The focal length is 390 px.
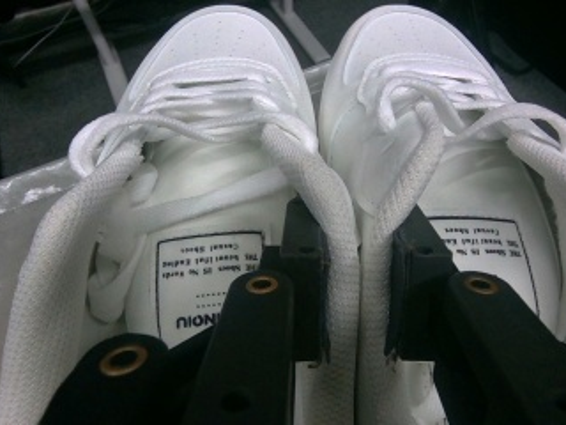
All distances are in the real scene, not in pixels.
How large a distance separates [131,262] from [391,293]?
3.47 inches

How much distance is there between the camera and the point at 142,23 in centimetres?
160.5

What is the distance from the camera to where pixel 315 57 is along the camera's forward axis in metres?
1.48

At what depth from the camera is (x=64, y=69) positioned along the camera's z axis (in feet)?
4.96

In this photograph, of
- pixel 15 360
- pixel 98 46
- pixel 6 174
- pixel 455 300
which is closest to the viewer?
pixel 455 300

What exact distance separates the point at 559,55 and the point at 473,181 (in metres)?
1.47

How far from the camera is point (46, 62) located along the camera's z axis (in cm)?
153.5

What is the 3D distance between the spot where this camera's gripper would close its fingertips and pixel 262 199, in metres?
0.04

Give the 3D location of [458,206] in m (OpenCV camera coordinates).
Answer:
(0.067, -0.002, 0.142)

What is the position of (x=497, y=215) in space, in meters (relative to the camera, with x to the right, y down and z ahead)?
(0.081, 0.001, 0.138)

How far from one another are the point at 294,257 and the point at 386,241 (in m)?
0.02

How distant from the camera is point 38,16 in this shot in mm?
1620

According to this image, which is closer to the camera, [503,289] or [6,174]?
[503,289]

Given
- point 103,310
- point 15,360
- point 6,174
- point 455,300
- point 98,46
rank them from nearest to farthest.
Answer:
point 455,300 < point 15,360 < point 103,310 < point 6,174 < point 98,46

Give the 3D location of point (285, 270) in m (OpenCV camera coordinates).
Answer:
(0.001, 0.012, 0.081)

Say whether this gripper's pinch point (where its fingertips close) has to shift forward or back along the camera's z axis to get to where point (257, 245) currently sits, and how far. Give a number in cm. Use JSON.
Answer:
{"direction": "forward", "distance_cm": 2.4}

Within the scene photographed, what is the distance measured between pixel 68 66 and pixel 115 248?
5.512 feet

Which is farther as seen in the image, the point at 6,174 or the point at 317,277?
the point at 6,174

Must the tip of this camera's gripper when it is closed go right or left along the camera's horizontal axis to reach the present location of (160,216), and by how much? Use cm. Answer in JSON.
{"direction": "left", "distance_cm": 6.2}

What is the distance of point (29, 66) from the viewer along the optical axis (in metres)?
1.53

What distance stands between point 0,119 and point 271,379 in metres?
1.69

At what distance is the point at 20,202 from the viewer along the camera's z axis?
24.3 cm

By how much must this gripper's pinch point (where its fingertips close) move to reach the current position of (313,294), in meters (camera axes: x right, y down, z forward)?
(-0.012, 0.010, -0.032)

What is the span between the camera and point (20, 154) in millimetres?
1303

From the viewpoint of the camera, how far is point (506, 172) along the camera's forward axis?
0.474 feet

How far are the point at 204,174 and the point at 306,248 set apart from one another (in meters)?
0.08

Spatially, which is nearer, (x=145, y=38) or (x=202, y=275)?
(x=202, y=275)
